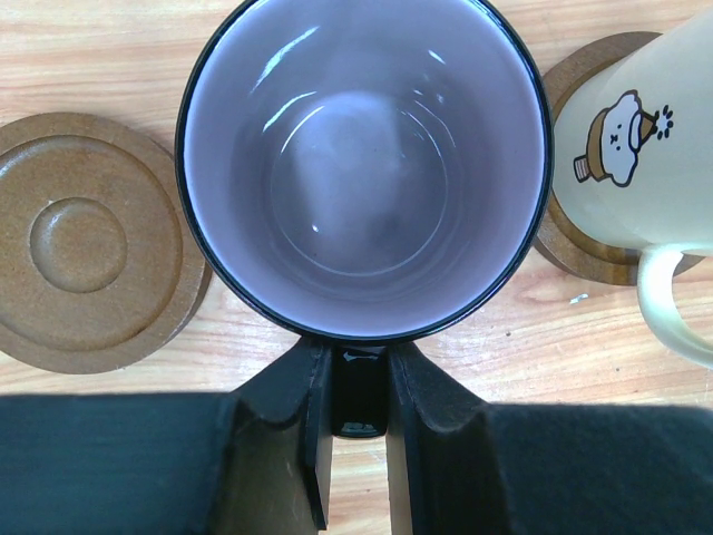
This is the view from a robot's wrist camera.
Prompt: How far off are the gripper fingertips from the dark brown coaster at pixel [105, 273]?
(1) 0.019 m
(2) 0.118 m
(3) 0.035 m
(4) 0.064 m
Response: (2) 0.118 m

